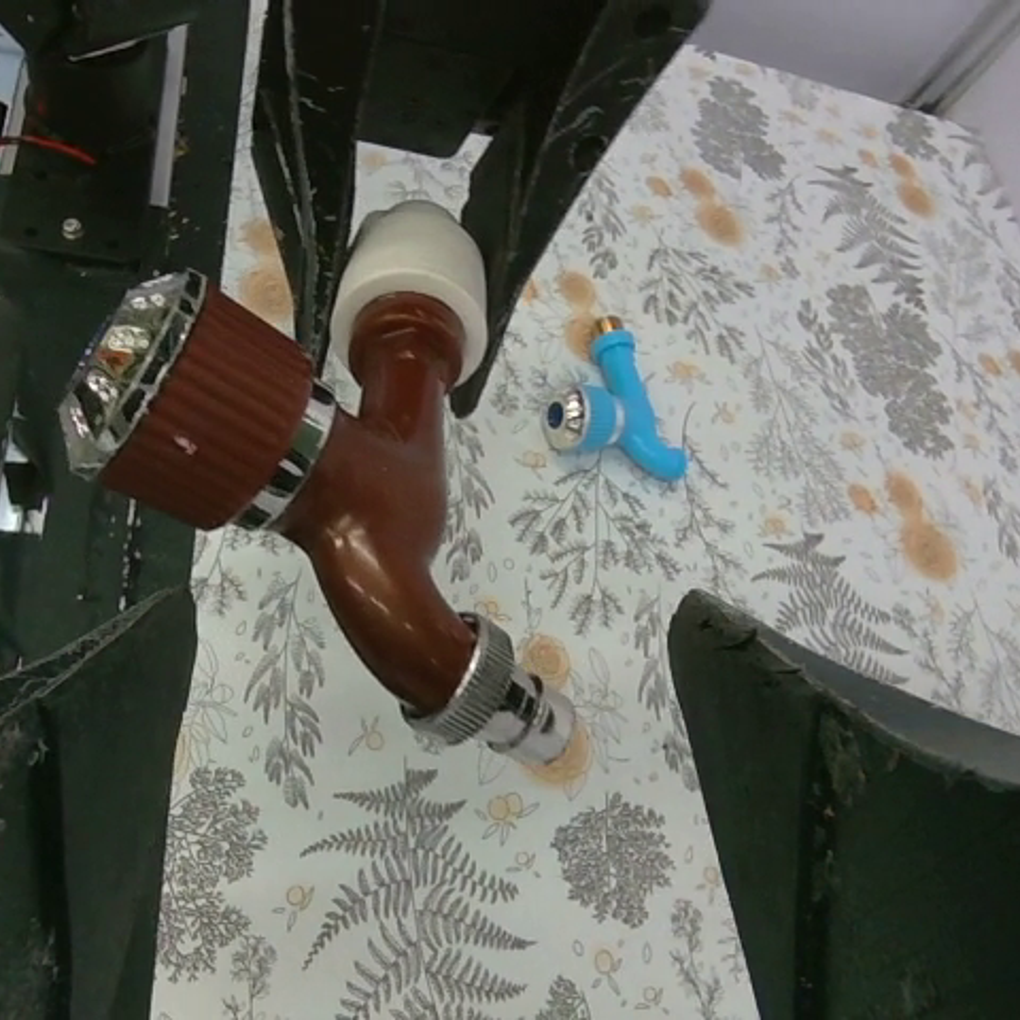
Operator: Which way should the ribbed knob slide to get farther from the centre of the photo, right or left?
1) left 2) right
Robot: 1
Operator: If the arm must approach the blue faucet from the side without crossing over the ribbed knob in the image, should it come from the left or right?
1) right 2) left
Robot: 1
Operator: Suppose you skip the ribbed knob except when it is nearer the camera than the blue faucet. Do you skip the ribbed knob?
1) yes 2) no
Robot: 2
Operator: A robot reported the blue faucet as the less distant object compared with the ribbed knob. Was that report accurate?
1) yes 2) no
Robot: 2
